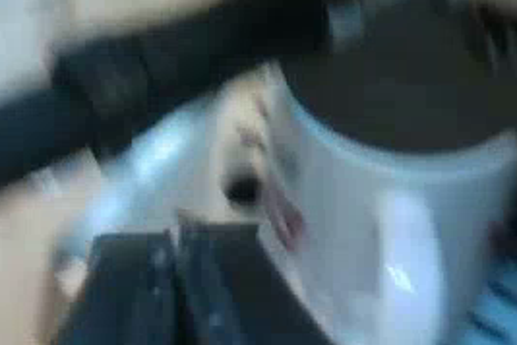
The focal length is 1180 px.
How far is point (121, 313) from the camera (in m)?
0.097
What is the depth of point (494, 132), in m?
0.338
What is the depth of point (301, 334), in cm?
9.2
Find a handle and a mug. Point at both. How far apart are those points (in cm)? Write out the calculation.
Handle: pixel (407, 324), depth ≈ 31.8 cm
Mug: pixel (403, 130), depth ≈ 34.0 cm
Offset across the image ≈ 5.0 cm
Depth offset = 34.0 - 31.8 = 2.2 cm
Distance = √(offset across the image² + depth offset²) = √(5.0² + 2.2²) = 5.5 cm
